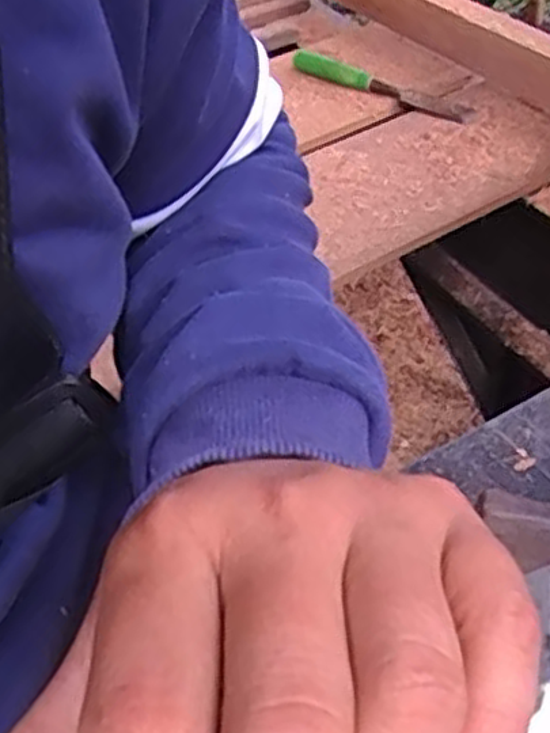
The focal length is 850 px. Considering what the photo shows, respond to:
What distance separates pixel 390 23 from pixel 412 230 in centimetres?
42.1

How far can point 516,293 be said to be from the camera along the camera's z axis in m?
1.014

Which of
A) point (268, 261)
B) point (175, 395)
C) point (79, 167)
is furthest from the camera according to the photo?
point (268, 261)

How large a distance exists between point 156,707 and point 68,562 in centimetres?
15.1

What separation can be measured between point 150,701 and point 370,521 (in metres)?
0.054

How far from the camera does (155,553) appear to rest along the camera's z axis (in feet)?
0.527

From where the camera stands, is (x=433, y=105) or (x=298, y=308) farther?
(x=433, y=105)

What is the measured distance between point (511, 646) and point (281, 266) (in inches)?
7.46

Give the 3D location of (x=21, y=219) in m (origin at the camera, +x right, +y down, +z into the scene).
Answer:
(-0.062, -0.036, 0.209)

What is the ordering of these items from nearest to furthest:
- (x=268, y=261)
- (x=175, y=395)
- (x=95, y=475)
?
(x=175, y=395) < (x=95, y=475) < (x=268, y=261)

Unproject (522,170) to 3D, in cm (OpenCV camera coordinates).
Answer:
(24.7, -19.6, 83.4)

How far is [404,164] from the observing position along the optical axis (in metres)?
0.864

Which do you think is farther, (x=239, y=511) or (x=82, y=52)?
(x=82, y=52)

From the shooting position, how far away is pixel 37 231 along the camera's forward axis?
0.702 ft

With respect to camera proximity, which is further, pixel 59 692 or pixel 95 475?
pixel 95 475

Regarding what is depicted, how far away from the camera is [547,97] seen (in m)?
0.889

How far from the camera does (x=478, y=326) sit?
1.012 m

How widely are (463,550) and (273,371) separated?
10.2 cm

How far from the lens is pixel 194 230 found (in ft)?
1.066

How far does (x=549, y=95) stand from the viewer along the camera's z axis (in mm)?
886

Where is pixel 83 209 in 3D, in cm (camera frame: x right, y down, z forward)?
(-5.1, -4.2, 22.5)

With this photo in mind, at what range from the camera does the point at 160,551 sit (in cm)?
16.1
